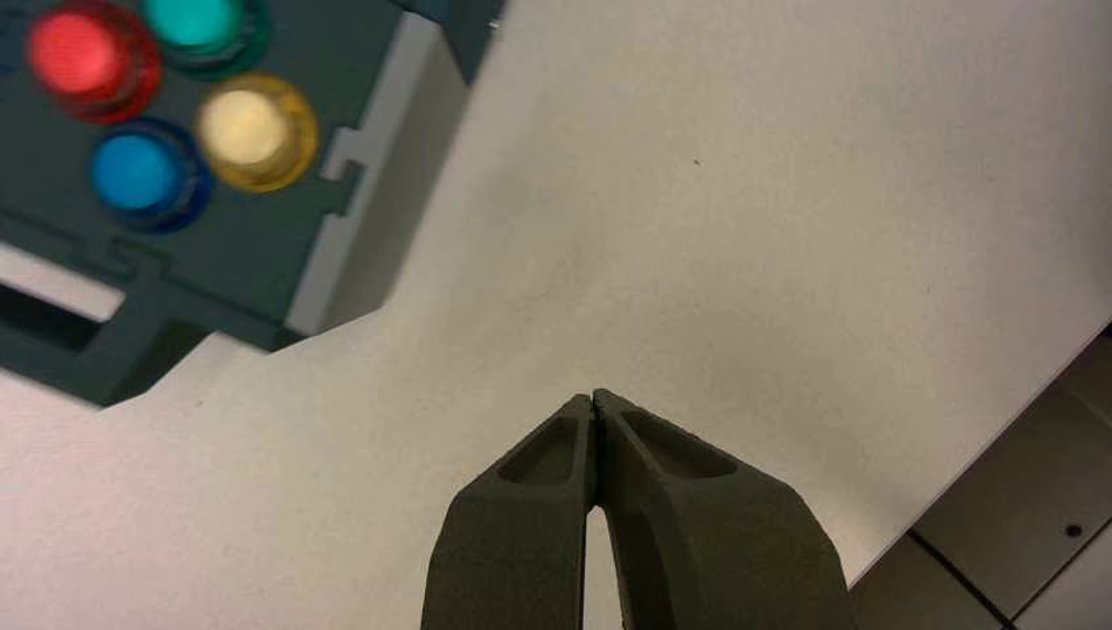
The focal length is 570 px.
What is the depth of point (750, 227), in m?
0.26
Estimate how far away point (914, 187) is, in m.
0.26
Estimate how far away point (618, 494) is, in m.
0.11
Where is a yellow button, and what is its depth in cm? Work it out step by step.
Location: (256, 124)
Edge pixels: (231, 79), (285, 186)
Size in pixels = √((285 - 231)² + (186 - 79)²) = 120 px
Real size ≈ 3.2 cm
Distance from the camera = focal length · real size / size in pixels = 570 · 3.2 / 120 = 15.2 cm
